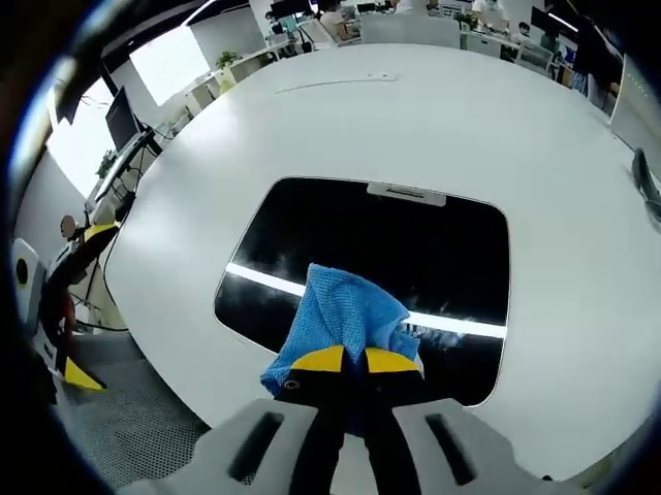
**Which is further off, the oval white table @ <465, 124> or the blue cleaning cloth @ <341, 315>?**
oval white table

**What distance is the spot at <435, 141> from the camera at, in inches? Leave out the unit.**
8.5

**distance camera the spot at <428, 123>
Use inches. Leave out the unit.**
9.4

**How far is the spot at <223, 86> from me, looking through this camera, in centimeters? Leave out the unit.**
256.4

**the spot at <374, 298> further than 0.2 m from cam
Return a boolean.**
false

